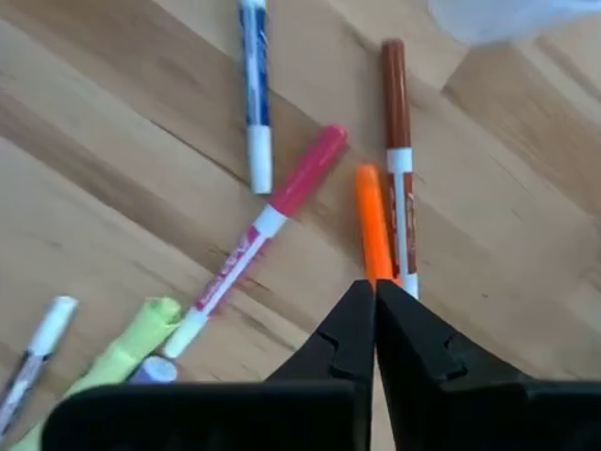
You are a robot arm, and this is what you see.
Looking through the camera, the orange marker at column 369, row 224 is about 7.4 in away.
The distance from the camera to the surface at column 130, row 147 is 7.5 in.
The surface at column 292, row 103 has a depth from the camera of 7.3 in.
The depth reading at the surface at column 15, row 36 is 7.2 in.
